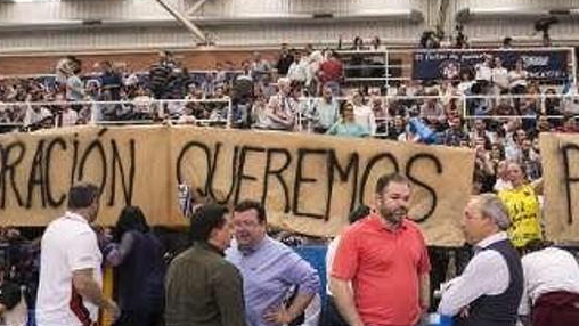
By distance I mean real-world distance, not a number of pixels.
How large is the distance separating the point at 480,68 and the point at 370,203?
10.4 m

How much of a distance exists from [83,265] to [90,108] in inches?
426

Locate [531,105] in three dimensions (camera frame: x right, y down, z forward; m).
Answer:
(4.85, -1.16, 14.64)

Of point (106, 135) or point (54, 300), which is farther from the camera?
point (106, 135)

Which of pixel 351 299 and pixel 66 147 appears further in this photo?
pixel 66 147

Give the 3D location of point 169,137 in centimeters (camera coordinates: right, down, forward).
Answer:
(-116, -25, 741)

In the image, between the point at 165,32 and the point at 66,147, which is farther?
the point at 165,32

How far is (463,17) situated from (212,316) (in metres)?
21.2

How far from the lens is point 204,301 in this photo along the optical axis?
4037mm

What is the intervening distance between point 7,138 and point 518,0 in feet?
63.5

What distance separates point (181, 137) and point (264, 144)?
2.66 ft

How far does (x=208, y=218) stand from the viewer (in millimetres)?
4169

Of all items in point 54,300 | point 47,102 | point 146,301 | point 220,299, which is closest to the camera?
point 220,299

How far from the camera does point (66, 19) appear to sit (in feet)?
83.8

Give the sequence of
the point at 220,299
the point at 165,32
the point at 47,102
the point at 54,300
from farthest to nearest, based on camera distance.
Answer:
the point at 165,32 > the point at 47,102 > the point at 54,300 > the point at 220,299

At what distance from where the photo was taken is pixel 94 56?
2592 cm

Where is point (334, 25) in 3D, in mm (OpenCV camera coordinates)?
(1501, -4514, 24728)

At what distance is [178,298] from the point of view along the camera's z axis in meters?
4.11

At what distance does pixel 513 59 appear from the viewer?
17.2 metres

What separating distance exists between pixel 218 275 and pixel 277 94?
9.95m

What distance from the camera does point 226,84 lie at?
19.2 m

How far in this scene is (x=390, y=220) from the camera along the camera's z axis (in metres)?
4.38

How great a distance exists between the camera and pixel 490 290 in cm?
411
